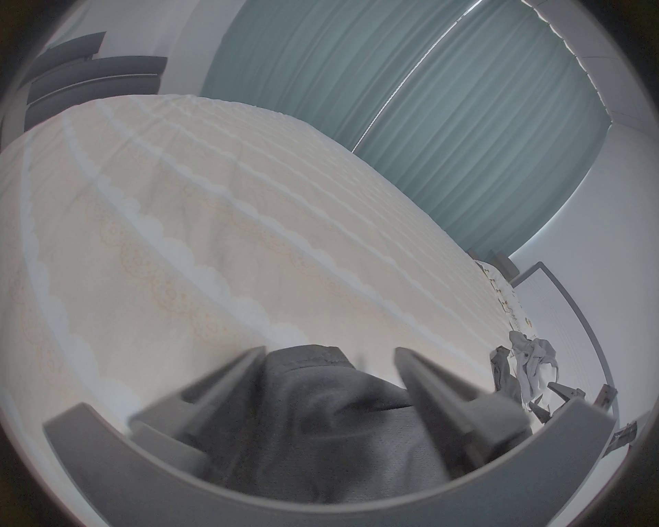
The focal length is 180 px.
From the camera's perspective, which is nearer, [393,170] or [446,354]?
[446,354]

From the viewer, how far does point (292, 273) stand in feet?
0.429

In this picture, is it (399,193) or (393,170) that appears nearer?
(399,193)

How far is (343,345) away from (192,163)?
0.739 ft

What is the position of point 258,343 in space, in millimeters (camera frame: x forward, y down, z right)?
(87, 42, -37)

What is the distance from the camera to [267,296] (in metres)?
0.108

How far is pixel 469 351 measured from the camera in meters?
0.213

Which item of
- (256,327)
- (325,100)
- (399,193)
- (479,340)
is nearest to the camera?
(256,327)

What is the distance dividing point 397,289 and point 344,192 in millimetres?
210

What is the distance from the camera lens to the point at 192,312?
0.077m

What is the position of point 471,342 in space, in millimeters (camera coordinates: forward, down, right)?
(236, 131, 240)

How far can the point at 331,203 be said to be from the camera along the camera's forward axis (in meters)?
0.253

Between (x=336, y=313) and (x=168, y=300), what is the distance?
0.107 metres

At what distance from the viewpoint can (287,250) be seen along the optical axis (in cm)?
14.2

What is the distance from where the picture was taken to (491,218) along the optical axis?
1.168 metres

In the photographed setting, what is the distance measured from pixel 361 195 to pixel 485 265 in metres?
1.271

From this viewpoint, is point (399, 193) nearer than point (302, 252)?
No

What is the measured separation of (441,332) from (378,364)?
0.136 meters

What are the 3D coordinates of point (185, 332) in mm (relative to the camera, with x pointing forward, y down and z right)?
(69, 33, -70)

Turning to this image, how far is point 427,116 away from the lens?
906 millimetres

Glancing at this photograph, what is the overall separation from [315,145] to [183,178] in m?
0.500

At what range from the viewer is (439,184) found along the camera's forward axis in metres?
1.156

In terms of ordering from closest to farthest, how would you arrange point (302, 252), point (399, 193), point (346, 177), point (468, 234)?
point (302, 252)
point (346, 177)
point (399, 193)
point (468, 234)
